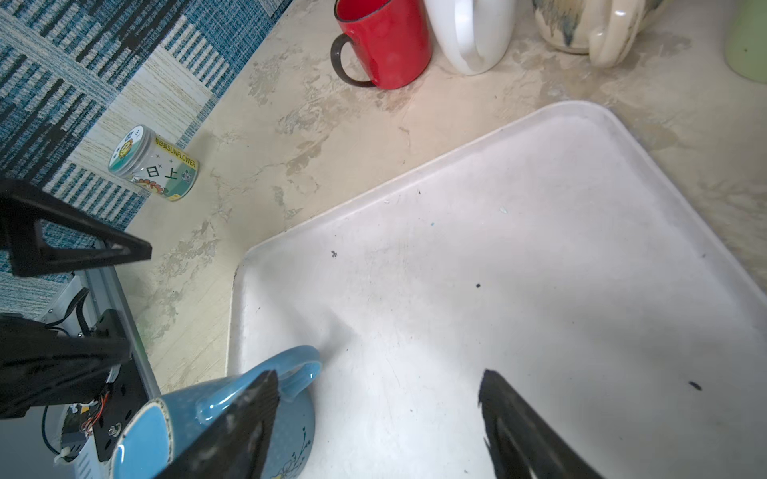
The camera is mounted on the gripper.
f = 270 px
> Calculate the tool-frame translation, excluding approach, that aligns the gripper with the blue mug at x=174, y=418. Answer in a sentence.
The sideways and vertical offset from the gripper's axis to the blue mug at x=174, y=418 is 0.115 metres left and 0.068 metres down.
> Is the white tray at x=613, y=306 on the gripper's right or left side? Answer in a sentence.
Aligning the TCP with the white tray requires a shift to the right.
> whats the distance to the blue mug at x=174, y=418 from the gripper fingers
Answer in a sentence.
From the fingertips, the distance to the blue mug at x=174, y=418 comes to 0.137 metres.
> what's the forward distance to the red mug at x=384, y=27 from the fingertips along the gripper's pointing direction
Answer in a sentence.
The forward distance from the fingertips along the gripper's pointing direction to the red mug at x=384, y=27 is 0.257 metres.
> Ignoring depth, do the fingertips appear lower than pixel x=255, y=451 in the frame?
No.
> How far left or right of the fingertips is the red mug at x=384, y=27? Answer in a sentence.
Laterally, the red mug at x=384, y=27 lies away from the gripper tips by 0.009 metres right.
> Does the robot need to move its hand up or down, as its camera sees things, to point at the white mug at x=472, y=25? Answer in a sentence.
To aim directly at the white mug at x=472, y=25, the end effector must shift, in its own camera frame, up.
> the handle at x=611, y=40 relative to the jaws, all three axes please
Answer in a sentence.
The TCP reaches the handle at x=611, y=40 after a tool-frame translation of 0.152 metres right, 0.115 metres up and 0.144 metres forward.
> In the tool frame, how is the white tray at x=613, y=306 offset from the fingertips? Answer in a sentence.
The hand-frame displacement from the fingertips to the white tray at x=613, y=306 is 0.148 metres right, 0.025 metres down and 0.068 metres forward.
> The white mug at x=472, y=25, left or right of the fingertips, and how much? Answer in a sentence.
The lateral shift required before the jaws line up with the white mug at x=472, y=25 is 0.073 metres right.
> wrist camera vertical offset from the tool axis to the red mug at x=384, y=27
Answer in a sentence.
Viewed through the wrist-mounted camera, the red mug at x=384, y=27 is displaced vertically from the gripper's boresight by 0.139 metres up.
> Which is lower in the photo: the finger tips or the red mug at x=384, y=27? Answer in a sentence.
In the photo, the finger tips appear lower than the red mug at x=384, y=27.
